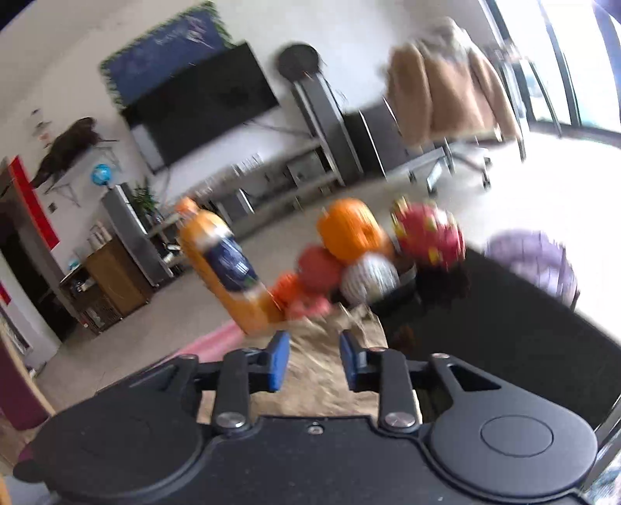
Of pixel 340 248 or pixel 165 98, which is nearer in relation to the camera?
pixel 340 248

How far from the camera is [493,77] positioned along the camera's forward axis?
41.08 inches

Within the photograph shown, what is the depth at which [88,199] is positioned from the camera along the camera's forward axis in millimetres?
1885

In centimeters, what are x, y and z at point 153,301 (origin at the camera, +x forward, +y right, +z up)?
(210.3, -134.4, -26.4)

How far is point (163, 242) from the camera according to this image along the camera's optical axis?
2.158 meters

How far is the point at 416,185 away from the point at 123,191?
2225 millimetres

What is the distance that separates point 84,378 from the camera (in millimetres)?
1566

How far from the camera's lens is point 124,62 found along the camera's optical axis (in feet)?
5.013

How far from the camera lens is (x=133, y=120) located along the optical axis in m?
1.728

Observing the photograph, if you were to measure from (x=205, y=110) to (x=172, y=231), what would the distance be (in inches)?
39.66

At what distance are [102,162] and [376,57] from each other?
2.545m

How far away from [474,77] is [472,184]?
0.629 meters

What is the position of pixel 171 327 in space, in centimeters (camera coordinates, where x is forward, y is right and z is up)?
(161.2, -90.4, -36.0)

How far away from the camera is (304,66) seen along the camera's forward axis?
1901mm

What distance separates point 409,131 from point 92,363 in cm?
271.3

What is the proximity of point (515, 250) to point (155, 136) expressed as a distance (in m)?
2.372

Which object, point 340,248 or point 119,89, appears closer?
point 340,248

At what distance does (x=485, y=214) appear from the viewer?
119.0 centimetres

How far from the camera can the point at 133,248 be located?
2.019m

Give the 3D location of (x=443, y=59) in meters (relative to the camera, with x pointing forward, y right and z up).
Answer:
(1.014, 0.601, 0.998)
